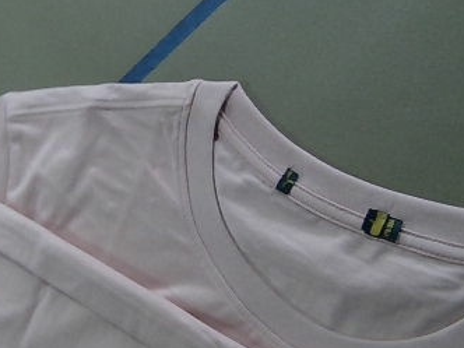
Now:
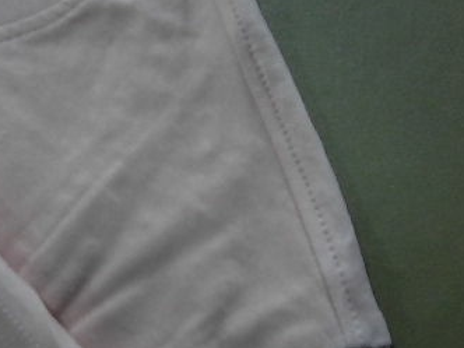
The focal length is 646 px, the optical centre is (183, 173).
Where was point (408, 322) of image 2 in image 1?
out of view
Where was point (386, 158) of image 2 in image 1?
out of view
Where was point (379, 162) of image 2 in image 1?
out of view
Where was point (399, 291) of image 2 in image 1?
out of view
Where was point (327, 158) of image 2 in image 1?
out of view
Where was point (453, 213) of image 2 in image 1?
out of view
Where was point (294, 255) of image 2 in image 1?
out of view
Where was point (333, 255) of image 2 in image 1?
out of view
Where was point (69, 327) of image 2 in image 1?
out of view
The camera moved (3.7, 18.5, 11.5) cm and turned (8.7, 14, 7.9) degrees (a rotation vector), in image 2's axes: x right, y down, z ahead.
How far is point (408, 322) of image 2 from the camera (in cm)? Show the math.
Same point in image 1: out of view, so can't triangulate
Depth: about 15.9 cm
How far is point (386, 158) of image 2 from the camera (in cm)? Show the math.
Same point in image 1: out of view, so can't triangulate
Depth: about 16.7 cm
